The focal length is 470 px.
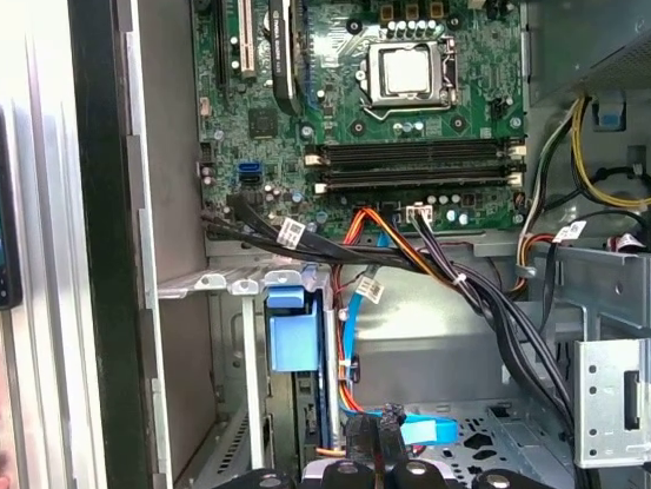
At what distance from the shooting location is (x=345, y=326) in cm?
31.1

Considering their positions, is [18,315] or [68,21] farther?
[18,315]

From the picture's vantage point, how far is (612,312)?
237mm

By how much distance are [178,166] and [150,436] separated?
17.1 cm

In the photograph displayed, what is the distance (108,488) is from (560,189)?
0.351m

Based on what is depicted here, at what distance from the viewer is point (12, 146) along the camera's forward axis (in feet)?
1.243

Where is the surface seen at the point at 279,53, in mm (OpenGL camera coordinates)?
(-27, 115, -283)

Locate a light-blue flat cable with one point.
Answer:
(426, 428)

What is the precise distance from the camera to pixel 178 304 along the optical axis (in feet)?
0.993

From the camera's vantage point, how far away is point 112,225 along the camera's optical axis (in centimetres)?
20.1

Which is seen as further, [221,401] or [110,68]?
[221,401]

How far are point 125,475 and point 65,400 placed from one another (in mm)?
229

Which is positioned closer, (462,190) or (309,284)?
(309,284)

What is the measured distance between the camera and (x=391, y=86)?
34.4 centimetres

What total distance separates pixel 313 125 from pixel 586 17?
18.9 centimetres

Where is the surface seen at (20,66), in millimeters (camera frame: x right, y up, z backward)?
(-240, 140, -377)

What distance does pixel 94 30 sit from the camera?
0.648ft

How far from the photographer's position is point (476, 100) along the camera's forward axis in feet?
1.138
